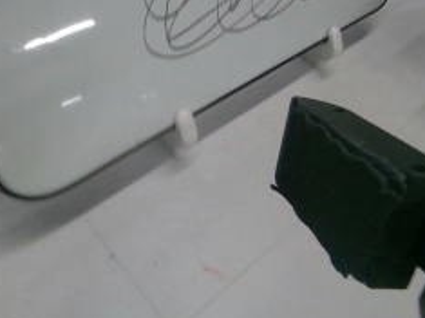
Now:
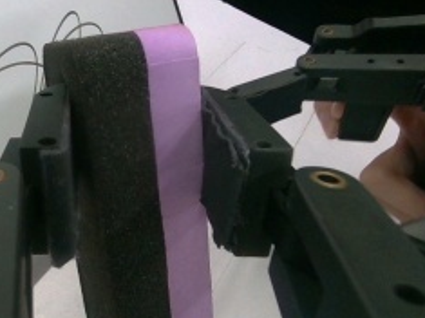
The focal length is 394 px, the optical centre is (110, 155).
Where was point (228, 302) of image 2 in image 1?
hidden
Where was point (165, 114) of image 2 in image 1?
out of view
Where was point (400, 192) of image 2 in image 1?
out of view
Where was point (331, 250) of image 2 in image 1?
on the gripper
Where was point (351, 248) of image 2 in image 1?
on the gripper
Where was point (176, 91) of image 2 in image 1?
out of view
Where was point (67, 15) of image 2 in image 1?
out of view
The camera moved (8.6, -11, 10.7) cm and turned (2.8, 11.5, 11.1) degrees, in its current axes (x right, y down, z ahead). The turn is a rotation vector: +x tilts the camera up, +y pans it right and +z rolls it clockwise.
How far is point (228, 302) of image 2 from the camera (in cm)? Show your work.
Match in image 1: hidden, so can't triangulate
Estimated depth ≈ 22.6 cm
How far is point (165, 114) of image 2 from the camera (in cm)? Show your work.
Match in image 1: out of view, so can't triangulate
Estimated depth ≈ 10.3 cm
